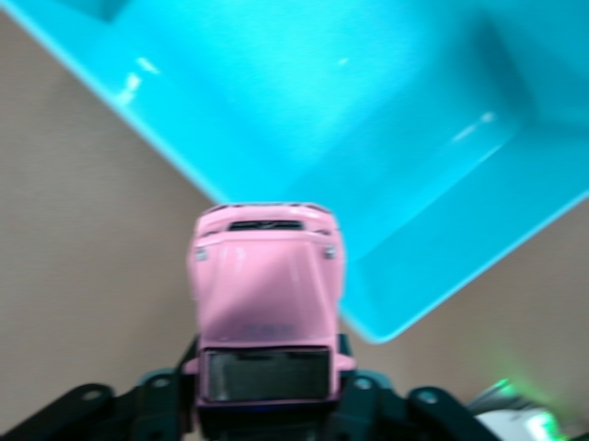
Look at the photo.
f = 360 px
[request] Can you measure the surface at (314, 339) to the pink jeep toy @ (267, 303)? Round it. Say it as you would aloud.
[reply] Two centimetres
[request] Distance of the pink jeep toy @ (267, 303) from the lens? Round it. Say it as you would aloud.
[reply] Eleven centimetres
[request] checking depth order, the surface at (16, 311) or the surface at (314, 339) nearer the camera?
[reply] The surface at (314, 339)
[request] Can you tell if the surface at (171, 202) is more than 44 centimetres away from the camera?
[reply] No
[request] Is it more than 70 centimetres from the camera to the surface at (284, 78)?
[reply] No
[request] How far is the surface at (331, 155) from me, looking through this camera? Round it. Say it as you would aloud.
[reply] Thirty centimetres
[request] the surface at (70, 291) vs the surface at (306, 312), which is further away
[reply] The surface at (70, 291)
